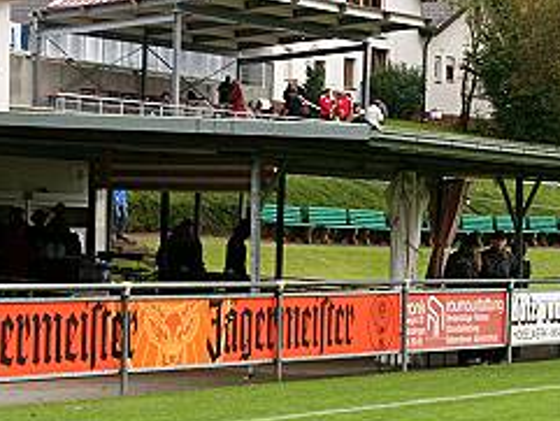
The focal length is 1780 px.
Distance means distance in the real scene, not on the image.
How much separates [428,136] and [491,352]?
4.05 meters

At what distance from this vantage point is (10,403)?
17.9 metres

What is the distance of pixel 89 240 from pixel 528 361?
866cm

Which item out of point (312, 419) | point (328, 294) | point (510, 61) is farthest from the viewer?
point (510, 61)

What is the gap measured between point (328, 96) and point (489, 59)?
1686 inches

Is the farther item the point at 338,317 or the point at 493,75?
the point at 493,75

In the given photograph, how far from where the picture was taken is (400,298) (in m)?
23.0

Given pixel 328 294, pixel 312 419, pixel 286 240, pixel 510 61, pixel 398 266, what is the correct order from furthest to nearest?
pixel 510 61 > pixel 286 240 > pixel 398 266 > pixel 328 294 > pixel 312 419

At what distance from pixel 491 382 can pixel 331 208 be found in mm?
31728

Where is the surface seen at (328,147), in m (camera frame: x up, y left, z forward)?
(0.84, -0.66, 23.94)

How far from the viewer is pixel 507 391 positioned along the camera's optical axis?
19746 mm

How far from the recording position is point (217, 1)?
29933 millimetres

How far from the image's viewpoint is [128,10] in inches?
1226

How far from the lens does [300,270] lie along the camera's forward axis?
142ft

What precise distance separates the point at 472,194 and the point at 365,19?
92.3 ft

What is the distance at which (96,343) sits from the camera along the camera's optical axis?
18.6m

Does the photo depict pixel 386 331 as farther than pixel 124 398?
Yes

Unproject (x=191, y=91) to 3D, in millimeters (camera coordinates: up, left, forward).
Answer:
(2315, 1726, 34899)

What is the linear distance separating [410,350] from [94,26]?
11052 mm

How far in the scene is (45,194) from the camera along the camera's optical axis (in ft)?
100

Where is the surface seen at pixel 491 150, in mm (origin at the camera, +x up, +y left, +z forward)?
(823, -2885, 24335)

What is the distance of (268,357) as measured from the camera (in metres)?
21.0

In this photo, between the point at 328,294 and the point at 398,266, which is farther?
the point at 398,266
